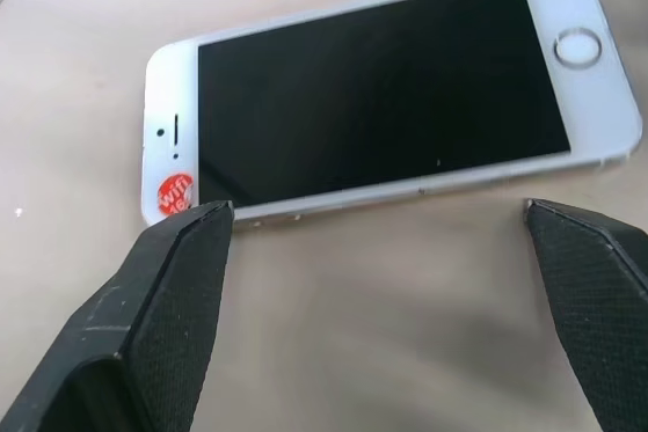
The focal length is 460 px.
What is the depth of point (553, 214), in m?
0.09
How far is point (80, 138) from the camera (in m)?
0.14
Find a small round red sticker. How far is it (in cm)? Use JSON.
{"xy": [175, 191], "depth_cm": 11.6}
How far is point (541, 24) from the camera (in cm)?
10.9
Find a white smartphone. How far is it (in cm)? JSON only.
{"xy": [523, 99], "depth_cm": 10.4}
